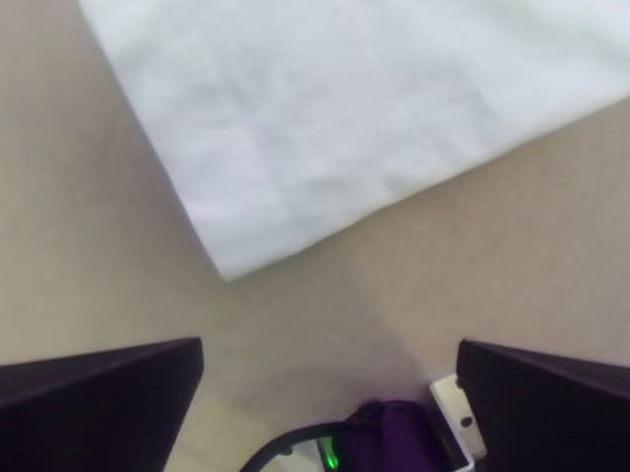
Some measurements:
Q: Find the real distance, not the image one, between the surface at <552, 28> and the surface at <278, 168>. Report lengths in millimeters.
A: 121 millimeters.
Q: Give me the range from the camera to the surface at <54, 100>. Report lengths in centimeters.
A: 12.1 centimeters.
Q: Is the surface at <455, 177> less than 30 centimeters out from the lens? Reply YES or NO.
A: YES.
